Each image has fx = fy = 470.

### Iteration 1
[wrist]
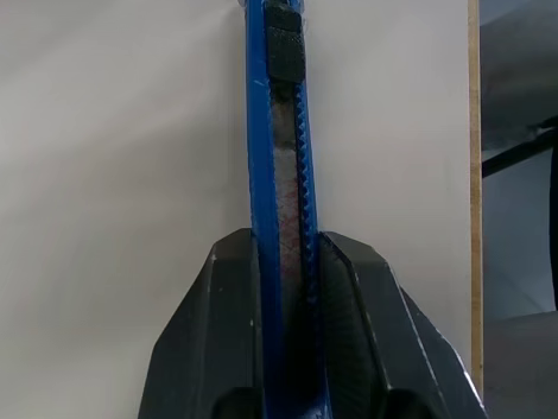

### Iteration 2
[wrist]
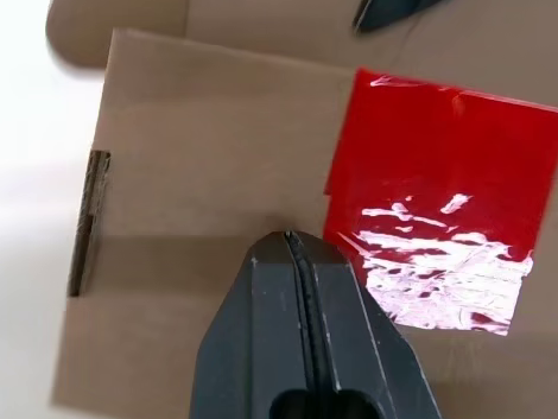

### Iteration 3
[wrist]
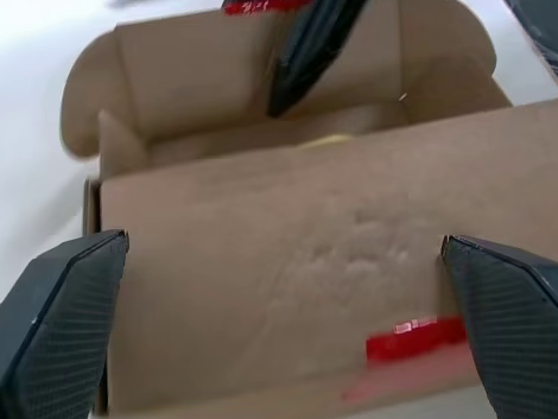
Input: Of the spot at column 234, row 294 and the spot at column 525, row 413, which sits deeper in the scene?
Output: The spot at column 234, row 294
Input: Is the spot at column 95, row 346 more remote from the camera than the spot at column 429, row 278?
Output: Nope
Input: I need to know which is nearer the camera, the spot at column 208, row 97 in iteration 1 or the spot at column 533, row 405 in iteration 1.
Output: The spot at column 208, row 97 in iteration 1
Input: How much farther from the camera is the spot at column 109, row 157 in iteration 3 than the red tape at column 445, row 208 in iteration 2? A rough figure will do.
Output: 9cm
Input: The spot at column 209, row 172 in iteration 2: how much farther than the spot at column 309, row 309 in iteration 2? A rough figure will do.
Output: 3cm
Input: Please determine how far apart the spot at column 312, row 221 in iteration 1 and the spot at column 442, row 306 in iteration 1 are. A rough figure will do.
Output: 4cm
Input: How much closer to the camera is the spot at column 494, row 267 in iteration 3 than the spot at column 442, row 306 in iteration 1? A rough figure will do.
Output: 3cm
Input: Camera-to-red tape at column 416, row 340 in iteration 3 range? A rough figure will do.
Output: 9cm
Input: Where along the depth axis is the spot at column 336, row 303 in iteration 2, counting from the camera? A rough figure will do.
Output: 7cm
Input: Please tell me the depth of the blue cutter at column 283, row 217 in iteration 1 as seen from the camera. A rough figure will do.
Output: 10cm
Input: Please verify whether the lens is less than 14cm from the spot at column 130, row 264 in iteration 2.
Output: Yep
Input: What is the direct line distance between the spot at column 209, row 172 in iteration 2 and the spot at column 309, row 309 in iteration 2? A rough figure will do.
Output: 5cm
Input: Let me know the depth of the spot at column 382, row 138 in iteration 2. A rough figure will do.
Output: 10cm
